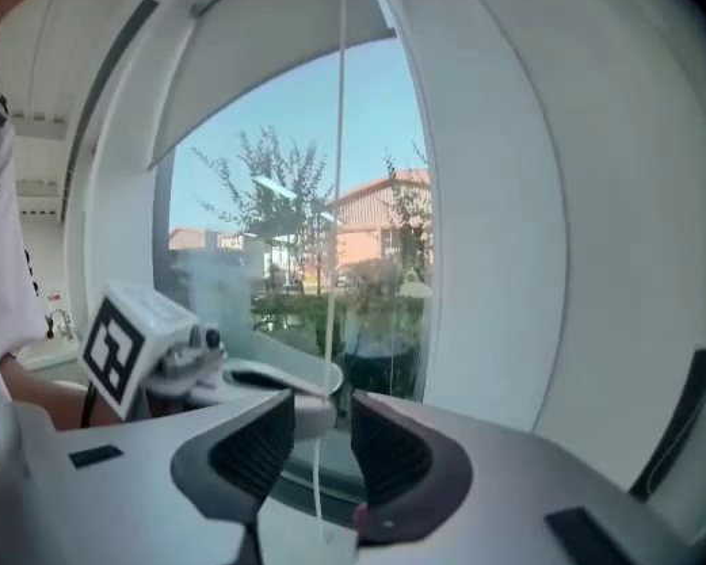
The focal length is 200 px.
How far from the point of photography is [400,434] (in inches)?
2.57

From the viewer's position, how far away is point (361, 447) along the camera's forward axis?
3.31 inches

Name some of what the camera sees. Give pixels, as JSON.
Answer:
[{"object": "window", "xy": [287, 239]}, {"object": "roller blind", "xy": [258, 77]}]

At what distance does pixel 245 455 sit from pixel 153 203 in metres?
0.69

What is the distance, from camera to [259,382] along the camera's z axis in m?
0.16

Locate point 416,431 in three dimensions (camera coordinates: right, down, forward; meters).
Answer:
(0.024, 0.052, 0.062)

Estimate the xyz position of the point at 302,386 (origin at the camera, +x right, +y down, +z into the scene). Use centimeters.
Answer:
(-4.2, 9.1, 16.2)

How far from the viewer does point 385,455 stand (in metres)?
0.07

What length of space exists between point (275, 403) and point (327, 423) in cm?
7.3

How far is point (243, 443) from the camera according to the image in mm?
56

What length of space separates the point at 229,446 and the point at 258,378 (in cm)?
12.8

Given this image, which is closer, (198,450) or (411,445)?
(198,450)

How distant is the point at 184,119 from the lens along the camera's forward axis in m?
0.35

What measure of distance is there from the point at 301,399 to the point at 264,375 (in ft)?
0.17

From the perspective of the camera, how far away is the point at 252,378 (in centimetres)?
16.2

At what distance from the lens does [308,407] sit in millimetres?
128
